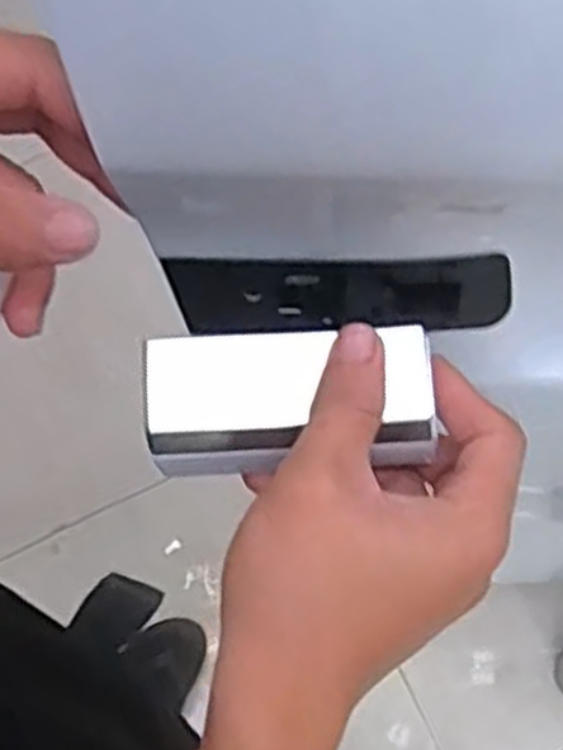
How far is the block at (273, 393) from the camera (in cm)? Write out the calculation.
Edges: (145, 408), (434, 395)
Actual size ≈ 10.3 cm
Size in the image = √((434 - 145)² + (408 - 395)²) = 289 px
Focal length ≈ 990 px
Distance = focal length · actual size / size in the image = 990 · 10.3 / 289 = 35.3 cm
